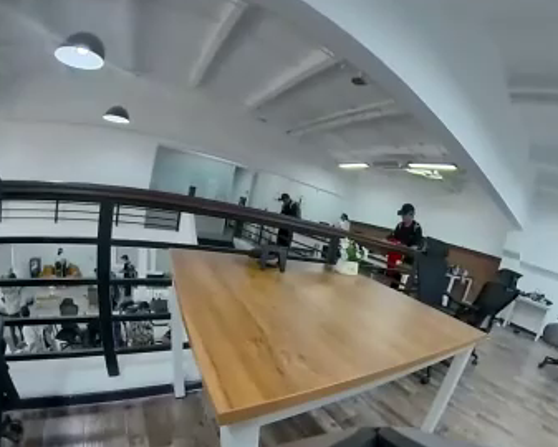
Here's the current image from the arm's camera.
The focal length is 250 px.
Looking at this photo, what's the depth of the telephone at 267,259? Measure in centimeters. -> About 108.8 cm.
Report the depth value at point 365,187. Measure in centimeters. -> Close to 731.1 cm.
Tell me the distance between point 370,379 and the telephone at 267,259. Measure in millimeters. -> I get 745 mm.
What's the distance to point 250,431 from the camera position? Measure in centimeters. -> That's 30.0 cm.
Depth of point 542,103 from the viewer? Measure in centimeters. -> I'd estimate 204.6 cm.
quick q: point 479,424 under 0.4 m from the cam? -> Nope
